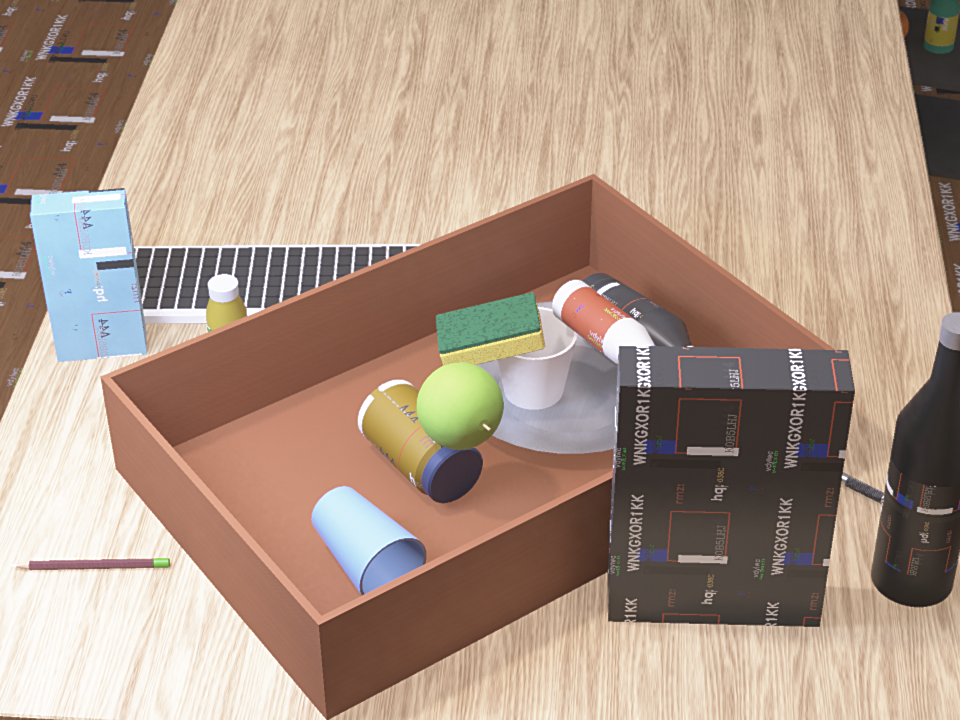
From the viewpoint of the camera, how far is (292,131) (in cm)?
242.2

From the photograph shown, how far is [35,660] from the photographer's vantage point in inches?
68.35

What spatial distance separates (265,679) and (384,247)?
0.638 metres

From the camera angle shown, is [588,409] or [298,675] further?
[588,409]

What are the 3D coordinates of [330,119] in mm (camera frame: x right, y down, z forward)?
(-189, -304, 2444)

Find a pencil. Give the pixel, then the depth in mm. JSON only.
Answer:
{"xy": [95, 564], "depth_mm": 1819}

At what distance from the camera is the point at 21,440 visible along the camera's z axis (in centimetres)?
196.9

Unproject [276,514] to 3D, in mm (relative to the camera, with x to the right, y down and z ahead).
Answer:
(-197, 150, 1877)

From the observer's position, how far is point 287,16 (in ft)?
8.698

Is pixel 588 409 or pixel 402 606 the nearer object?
pixel 402 606

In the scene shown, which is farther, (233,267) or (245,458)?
(233,267)

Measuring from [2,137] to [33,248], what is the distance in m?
0.380

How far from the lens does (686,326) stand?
6.801 feet

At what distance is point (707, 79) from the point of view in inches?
98.95

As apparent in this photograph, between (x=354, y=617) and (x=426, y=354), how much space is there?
0.497m

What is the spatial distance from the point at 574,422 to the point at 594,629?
0.280 meters

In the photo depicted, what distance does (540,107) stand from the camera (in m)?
2.463

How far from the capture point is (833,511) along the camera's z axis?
1.669 m
